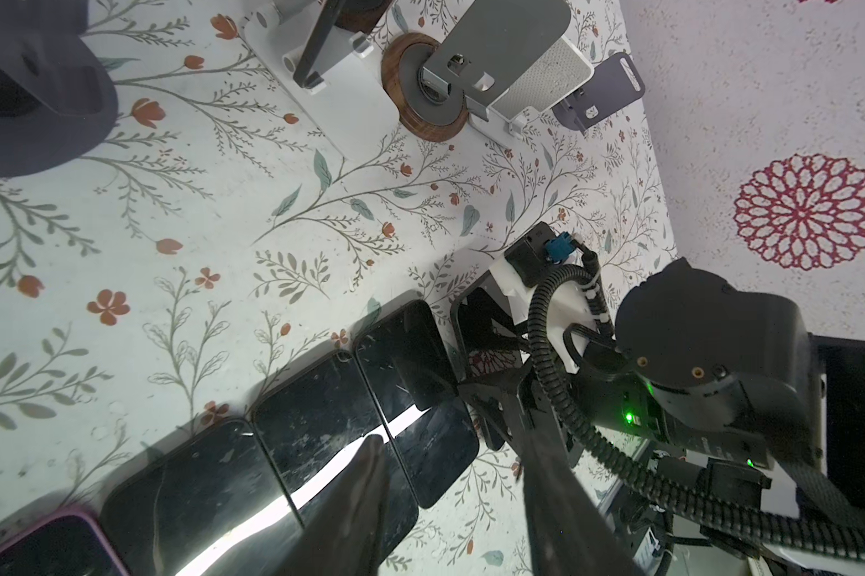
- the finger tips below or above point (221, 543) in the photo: above
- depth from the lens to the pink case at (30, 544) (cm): 16.7
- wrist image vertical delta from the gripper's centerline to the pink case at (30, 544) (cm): down: 10.3
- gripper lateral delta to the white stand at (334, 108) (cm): left: 9.2
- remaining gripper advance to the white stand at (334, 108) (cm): 23.5
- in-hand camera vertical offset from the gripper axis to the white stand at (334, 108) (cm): up: 4.6
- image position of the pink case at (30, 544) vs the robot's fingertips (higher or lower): lower
